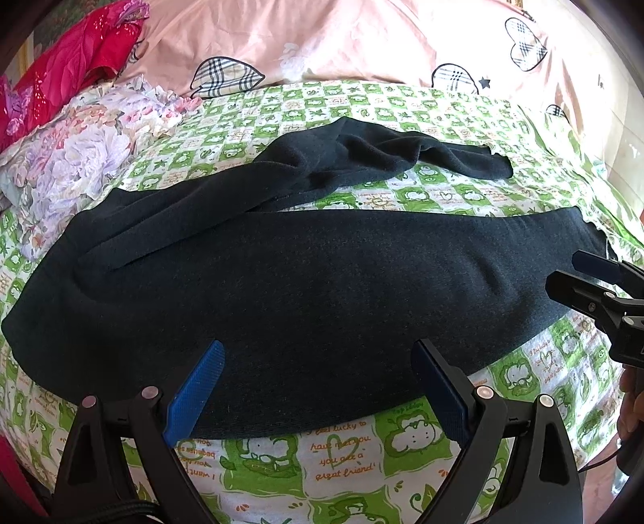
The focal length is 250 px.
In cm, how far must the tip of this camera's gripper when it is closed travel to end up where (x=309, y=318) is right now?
1.5

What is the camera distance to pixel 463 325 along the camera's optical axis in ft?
0.452

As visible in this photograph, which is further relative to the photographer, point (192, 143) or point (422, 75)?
point (422, 75)

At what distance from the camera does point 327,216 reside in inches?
7.49

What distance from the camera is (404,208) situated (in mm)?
217

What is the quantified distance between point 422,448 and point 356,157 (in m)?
0.282

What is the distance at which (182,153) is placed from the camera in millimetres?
304

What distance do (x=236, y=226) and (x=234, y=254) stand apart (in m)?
0.028

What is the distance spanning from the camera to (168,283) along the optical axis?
15.8 cm

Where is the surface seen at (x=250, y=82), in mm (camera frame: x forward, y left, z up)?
(401, 140, 399)

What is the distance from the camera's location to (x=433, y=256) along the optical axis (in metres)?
0.172

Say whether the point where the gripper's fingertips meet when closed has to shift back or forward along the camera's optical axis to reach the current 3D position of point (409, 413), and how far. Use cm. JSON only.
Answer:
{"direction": "back", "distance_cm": 2.1}

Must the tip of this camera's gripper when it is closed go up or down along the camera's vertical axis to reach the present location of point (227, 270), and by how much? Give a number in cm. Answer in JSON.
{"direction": "up", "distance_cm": 3.5}

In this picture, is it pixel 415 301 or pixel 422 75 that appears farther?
pixel 422 75

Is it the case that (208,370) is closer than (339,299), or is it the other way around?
(208,370)

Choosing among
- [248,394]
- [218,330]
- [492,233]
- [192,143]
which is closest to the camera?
[248,394]

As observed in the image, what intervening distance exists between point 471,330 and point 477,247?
81 millimetres

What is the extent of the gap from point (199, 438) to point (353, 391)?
0.089 metres

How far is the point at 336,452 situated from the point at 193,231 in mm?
181

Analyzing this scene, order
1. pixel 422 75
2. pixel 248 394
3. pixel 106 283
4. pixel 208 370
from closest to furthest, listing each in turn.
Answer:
pixel 208 370 < pixel 248 394 < pixel 106 283 < pixel 422 75

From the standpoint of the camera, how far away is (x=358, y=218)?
0.623ft

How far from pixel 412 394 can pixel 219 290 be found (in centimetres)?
13.3

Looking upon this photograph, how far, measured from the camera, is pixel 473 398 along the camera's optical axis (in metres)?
0.064

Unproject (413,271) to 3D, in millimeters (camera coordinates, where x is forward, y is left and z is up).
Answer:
(163, -67, -1)

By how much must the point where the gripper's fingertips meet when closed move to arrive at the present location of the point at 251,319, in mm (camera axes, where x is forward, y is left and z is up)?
(12, 39, 6)

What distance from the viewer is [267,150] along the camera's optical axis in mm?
205

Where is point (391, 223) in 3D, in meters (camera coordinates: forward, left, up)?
(0.189, -0.060, 0.037)
